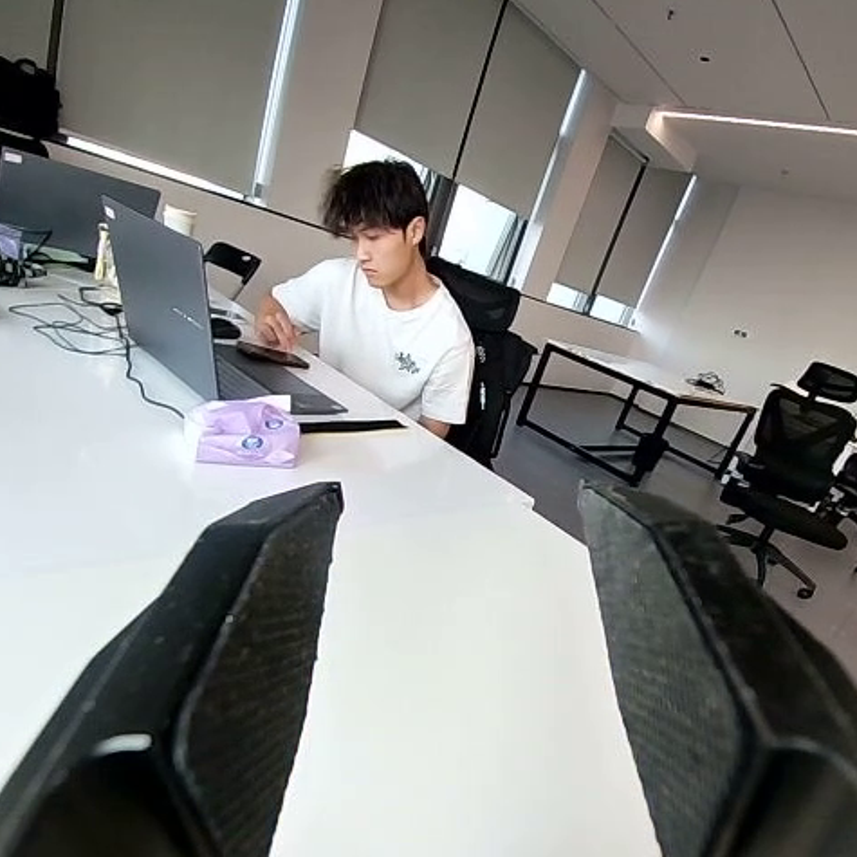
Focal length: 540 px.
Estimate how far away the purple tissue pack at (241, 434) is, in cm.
65.1
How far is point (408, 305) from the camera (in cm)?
113.6
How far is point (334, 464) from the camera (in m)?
0.750
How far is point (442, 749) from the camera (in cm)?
38.5
